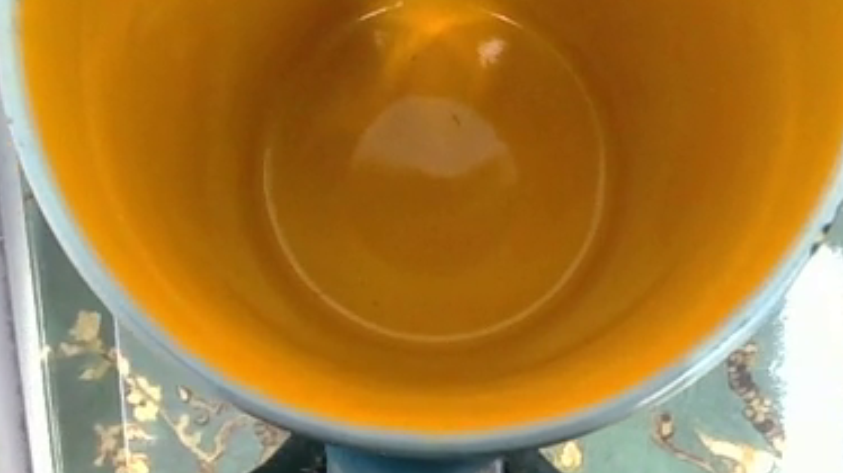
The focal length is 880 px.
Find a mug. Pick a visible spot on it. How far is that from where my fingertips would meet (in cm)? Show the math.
Where the fingertips would meet: at (413, 417), depth ≈ 14.9 cm
Mug: at (438, 82), depth ≈ 13.8 cm
Ahead = object depth − fingertip depth = 13.8 − 14.9 = -1.1 cm
Right of the fingertips ≈ 0.4 cm
Down from the fingertips ≈ -5.4 cm
Straight-line distance = √(ahead² + right² + down²) = √((-1.1)² + 0.4² + (-5.4)²) = 5.5 cm
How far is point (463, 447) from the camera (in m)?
0.080
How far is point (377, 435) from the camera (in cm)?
8.0
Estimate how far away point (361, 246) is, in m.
0.142
